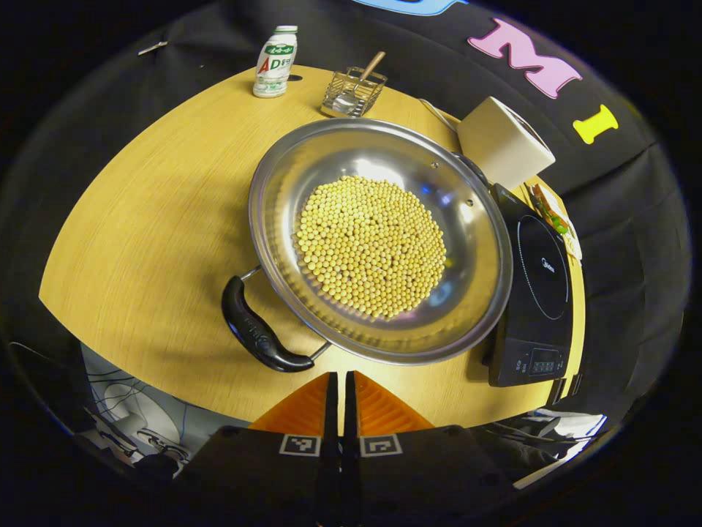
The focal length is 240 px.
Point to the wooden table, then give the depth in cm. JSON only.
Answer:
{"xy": [151, 241], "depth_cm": 17.6}

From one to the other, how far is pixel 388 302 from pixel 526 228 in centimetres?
28.9

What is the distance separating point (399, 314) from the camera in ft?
0.713

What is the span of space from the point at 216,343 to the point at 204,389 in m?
0.054

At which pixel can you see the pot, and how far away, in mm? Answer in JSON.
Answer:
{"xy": [378, 238], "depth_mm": 240}

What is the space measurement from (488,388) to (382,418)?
0.276m

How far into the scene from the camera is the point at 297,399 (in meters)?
0.097

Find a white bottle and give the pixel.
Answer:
(276, 61)

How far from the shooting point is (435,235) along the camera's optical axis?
0.871 ft

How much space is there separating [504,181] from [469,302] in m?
0.313

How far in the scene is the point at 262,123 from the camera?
0.281m

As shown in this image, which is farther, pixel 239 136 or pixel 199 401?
pixel 239 136

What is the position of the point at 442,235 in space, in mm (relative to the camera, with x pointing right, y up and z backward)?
(111, 39, -268)

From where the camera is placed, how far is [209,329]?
174 mm

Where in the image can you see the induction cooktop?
(542, 293)

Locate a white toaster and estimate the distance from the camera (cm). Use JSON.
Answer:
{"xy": [503, 143], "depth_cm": 28.4}

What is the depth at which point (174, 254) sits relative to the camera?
0.183m

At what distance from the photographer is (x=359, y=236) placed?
0.234m

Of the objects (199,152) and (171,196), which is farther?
(199,152)

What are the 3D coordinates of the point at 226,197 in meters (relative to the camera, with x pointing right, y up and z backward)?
(-0.136, 0.083, -0.222)

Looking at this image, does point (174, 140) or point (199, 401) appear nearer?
point (199, 401)

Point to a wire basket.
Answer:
(352, 91)

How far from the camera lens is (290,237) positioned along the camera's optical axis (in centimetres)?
21.1
